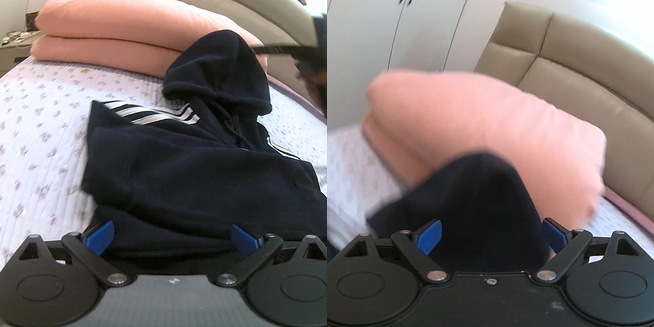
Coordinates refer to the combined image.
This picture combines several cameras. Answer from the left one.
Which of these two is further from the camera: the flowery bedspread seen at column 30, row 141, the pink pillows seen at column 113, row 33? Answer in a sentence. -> Between the flowery bedspread seen at column 30, row 141 and the pink pillows seen at column 113, row 33, the object deeper in the scene is the pink pillows.
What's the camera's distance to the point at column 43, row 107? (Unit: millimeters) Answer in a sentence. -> The camera is separated from the point at column 43, row 107 by 260 millimeters.
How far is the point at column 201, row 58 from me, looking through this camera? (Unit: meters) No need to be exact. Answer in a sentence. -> The camera is separated from the point at column 201, row 58 by 0.33 meters.
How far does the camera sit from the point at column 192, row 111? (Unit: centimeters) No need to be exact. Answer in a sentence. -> The camera is separated from the point at column 192, row 111 by 35 centimeters.
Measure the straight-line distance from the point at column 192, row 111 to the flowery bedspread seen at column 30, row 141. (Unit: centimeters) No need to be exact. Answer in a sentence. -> The distance from the point at column 192, row 111 to the flowery bedspread seen at column 30, row 141 is 28 centimeters.
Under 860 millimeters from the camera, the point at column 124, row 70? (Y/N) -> Y
